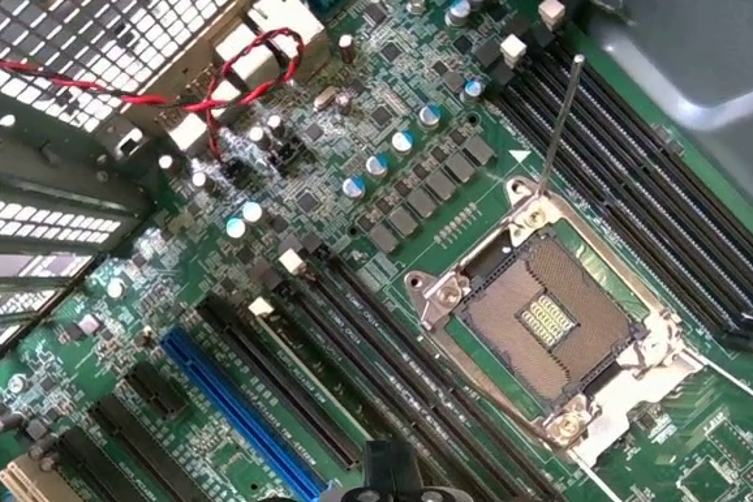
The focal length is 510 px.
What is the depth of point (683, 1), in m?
0.166
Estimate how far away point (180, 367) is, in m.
0.204
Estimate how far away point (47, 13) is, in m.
0.125
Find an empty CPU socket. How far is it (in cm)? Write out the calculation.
Location: (546, 320)
Endpoints: (499, 268), (600, 374)
Size in pixels = √((600 − 499)² + (374 − 268)²) = 146 px
Actual size ≈ 5.8 cm
Distance = focal length × actual size ÷ size in pixels = 510 × 5.8 ÷ 146 = 20.3 cm
